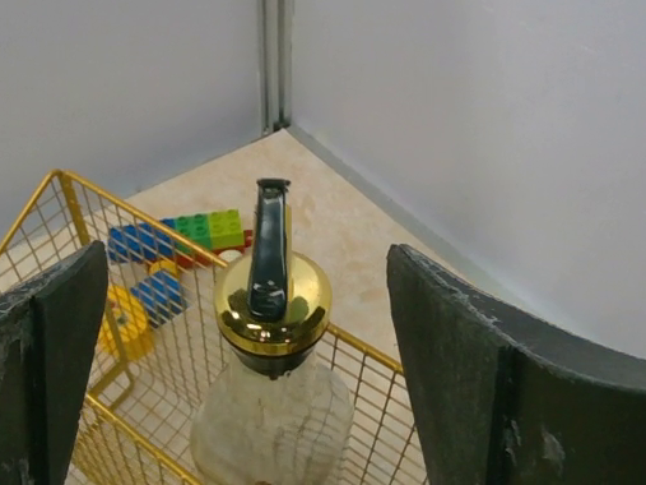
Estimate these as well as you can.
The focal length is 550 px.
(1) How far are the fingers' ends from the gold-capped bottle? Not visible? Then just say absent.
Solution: It measures 7.7 centimetres.
